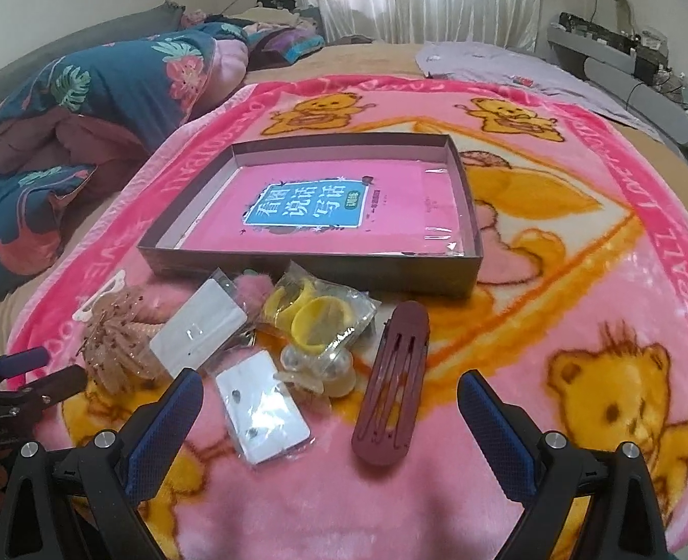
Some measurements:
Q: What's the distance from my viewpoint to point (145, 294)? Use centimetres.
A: 26.5 cm
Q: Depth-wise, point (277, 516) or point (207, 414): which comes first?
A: point (277, 516)
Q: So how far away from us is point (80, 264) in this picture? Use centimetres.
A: 32.4 cm
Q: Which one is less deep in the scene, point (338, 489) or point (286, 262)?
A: point (338, 489)
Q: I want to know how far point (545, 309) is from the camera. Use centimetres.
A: 21.0 cm
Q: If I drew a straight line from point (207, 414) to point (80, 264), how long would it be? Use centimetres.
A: 33.6 cm
